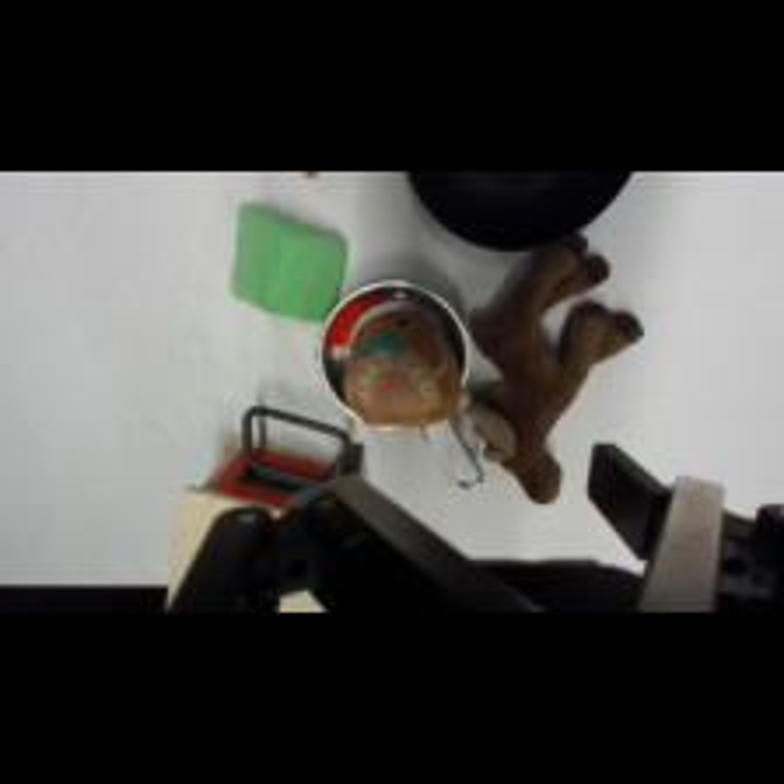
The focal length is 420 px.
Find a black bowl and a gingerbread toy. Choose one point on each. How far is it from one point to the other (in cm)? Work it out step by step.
Black bowl: pixel (516, 204), depth ≈ 35.9 cm
Gingerbread toy: pixel (400, 376), depth ≈ 33.7 cm
Difference in the image plane ≈ 17.7 cm
Depth difference = 35.9 - 33.7 = 2.2 cm
Distance = √(difference in the image plane² + depth difference²) = √(17.7² + 2.2²) = 17.8 cm
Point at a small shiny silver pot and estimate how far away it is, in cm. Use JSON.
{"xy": [442, 316], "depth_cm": 37.4}
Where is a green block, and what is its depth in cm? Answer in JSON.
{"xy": [285, 260], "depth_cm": 34.8}
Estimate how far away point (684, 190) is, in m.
0.359
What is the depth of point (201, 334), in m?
0.419
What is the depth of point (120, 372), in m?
0.437
